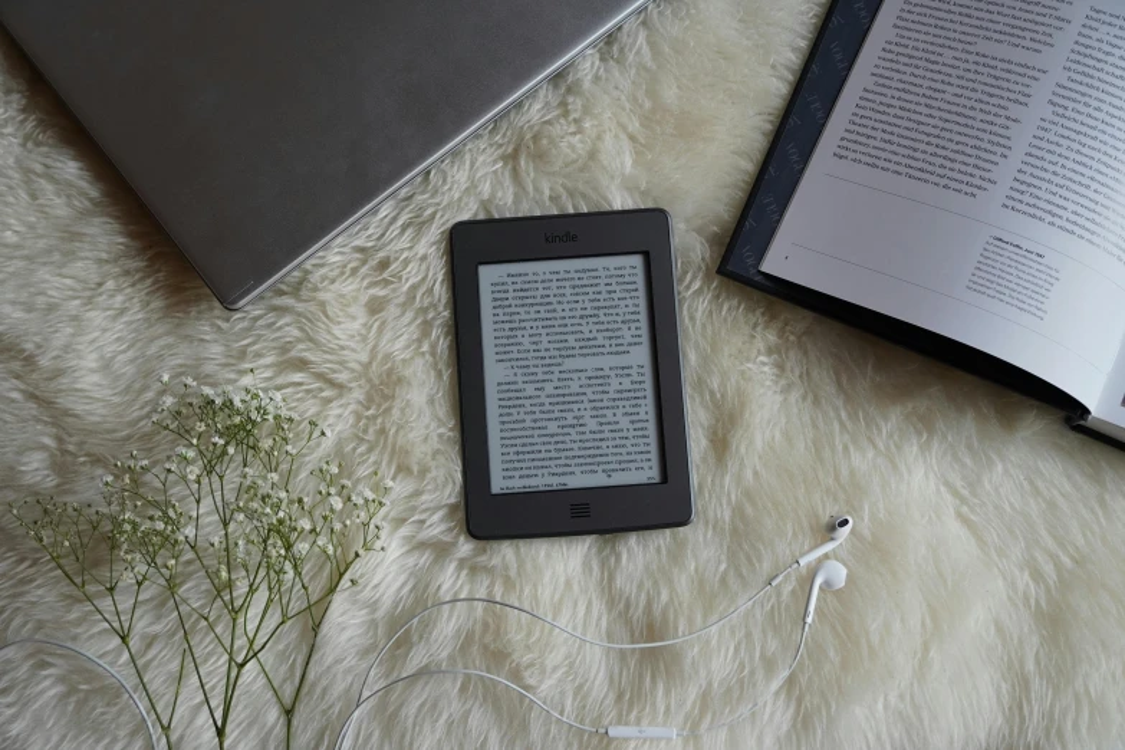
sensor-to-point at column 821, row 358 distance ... 71.1 centimetres
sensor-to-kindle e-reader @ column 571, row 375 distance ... 69.8 centimetres
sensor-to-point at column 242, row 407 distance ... 63.6 centimetres
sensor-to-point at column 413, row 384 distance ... 70.1 centimetres
